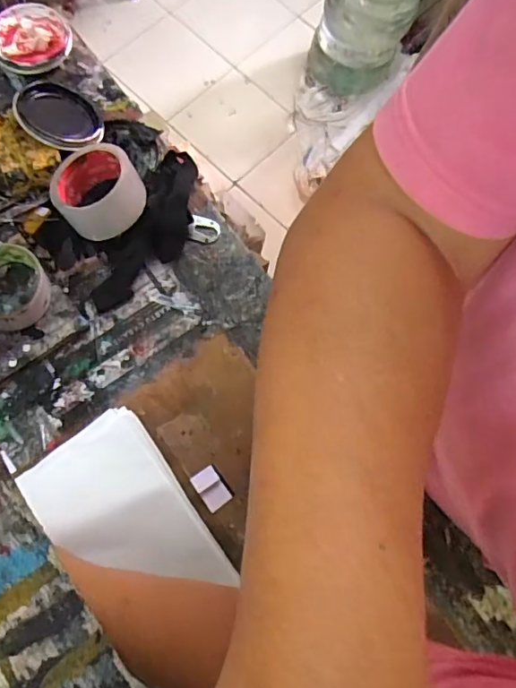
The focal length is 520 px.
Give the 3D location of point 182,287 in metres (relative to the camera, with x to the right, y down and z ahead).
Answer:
(-0.096, -0.067, 0.595)

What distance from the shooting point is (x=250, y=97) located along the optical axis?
166.7 centimetres

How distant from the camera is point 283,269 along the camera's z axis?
24.3 centimetres

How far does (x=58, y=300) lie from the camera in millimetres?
546

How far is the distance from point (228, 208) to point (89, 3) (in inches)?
55.68

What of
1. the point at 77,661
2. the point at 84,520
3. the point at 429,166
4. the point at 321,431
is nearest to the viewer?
the point at 77,661

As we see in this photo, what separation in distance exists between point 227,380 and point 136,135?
326mm

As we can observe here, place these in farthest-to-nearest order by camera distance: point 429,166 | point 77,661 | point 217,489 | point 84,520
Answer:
point 217,489, point 84,520, point 429,166, point 77,661

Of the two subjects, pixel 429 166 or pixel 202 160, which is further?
pixel 202 160

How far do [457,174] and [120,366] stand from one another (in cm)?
41.5

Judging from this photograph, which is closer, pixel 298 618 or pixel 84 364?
pixel 298 618

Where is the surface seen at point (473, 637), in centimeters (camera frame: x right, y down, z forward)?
(19.7, 28.3, 54.9)

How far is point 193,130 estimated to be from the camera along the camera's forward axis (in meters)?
1.617

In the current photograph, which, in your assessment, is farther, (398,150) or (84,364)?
(84,364)

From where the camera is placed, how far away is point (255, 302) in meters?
0.602

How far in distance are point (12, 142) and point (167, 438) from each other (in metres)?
0.378

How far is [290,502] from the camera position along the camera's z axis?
16.9 cm

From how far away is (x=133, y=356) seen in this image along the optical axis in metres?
0.563

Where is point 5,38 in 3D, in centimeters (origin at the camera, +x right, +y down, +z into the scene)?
(-33.3, -39.5, 62.3)

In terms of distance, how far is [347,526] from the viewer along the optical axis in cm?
16.3

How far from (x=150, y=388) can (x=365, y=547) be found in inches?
16.83

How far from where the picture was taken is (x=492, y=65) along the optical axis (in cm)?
20.4

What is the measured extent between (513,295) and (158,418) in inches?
14.68
